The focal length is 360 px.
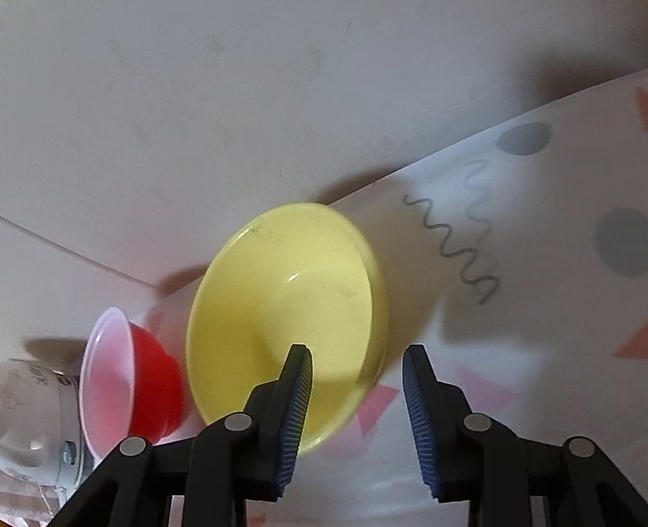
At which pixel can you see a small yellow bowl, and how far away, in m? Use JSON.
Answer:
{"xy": [287, 313], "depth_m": 0.203}

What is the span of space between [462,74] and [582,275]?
0.12 m

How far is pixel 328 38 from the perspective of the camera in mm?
141

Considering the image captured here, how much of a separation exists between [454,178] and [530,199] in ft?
0.15

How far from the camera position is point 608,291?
11.7 cm

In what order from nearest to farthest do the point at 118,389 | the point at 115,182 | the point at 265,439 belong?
the point at 265,439, the point at 115,182, the point at 118,389

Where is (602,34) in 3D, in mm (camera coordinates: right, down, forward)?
(163, -139, 129)

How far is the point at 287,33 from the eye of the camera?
136 millimetres

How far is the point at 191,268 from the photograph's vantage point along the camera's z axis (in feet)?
0.89

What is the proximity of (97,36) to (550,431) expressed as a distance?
26.2cm

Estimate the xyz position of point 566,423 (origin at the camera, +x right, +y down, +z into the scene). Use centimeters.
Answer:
(9.8, 6.7, 11.0)

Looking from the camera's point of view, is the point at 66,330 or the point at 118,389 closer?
the point at 118,389

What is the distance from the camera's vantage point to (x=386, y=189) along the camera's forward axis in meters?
0.21

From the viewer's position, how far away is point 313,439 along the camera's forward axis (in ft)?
0.43

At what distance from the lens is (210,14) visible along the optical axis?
120mm

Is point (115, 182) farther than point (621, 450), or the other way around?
point (115, 182)

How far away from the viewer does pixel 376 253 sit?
19.8 cm

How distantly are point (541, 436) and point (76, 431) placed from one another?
42.7 cm

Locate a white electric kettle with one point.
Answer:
(18,429)
